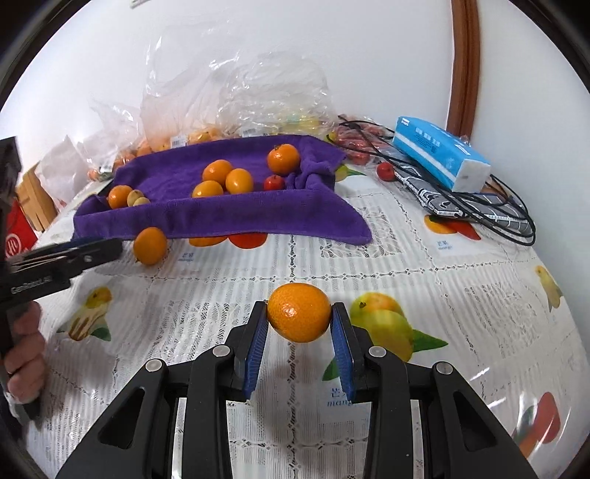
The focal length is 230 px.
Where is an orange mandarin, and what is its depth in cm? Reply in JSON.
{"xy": [299, 311], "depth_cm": 10.0}
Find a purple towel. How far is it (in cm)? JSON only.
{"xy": [207, 217], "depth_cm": 19.9}
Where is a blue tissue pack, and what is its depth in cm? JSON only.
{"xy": [441, 157], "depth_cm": 25.0}
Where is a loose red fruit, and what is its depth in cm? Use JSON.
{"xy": [385, 170], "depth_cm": 28.8}
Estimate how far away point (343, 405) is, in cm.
10.1
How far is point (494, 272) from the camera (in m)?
0.165
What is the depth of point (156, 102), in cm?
25.9
